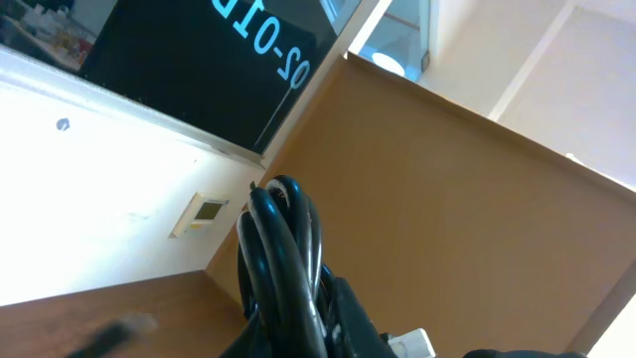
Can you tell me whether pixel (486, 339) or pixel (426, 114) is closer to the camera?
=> pixel (486, 339)
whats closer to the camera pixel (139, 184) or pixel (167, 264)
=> pixel (139, 184)
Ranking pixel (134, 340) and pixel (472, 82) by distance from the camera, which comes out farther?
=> pixel (472, 82)
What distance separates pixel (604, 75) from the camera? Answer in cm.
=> 147.8
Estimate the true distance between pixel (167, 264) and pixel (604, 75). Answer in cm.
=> 196.4
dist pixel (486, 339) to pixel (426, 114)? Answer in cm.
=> 56.2
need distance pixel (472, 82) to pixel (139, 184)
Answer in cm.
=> 166.0
